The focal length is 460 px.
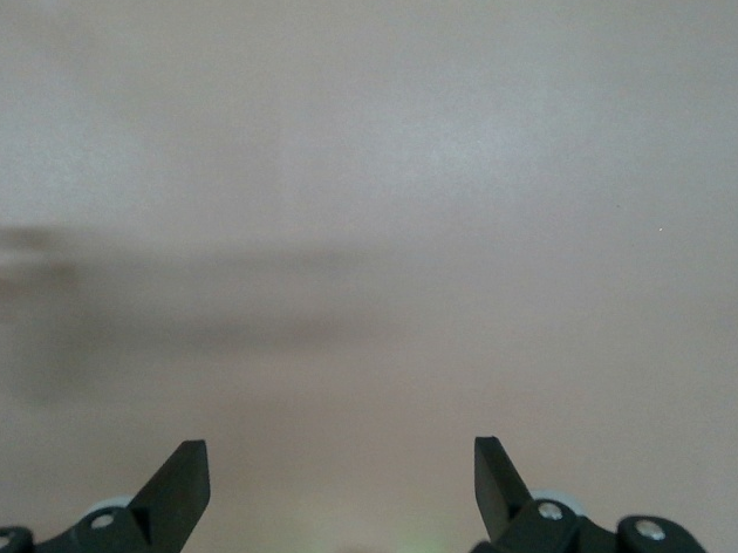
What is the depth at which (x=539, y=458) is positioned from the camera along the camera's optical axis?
2.184 ft

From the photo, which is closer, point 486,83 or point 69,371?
point 486,83

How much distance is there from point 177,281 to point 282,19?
371 millimetres

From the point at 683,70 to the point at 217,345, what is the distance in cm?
70.8

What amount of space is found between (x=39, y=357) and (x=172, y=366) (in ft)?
0.66

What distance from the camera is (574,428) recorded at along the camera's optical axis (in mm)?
654

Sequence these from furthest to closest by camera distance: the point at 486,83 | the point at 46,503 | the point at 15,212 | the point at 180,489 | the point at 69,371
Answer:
the point at 46,503, the point at 69,371, the point at 15,212, the point at 486,83, the point at 180,489

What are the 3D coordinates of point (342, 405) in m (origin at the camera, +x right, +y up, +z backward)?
(-0.038, -0.189, -0.660)

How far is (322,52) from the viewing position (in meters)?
0.57

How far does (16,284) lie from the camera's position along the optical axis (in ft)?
2.10

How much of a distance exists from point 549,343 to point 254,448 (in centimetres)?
45.8

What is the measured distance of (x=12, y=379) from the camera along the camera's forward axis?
669mm

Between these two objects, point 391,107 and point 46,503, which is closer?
point 391,107

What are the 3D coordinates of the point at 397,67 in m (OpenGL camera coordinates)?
(0.036, 0.262, -0.567)

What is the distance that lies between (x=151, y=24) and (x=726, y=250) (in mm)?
802

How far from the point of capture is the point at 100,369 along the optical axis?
662mm

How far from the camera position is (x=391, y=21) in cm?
55.7

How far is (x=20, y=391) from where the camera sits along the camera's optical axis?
0.67 m

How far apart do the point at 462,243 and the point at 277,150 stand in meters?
0.27

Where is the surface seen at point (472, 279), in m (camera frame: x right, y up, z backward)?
(0.141, -0.004, -0.617)

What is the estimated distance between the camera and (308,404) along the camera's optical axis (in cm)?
66.2

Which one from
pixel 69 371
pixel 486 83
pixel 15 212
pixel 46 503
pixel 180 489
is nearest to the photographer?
pixel 180 489

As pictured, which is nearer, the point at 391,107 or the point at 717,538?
the point at 391,107
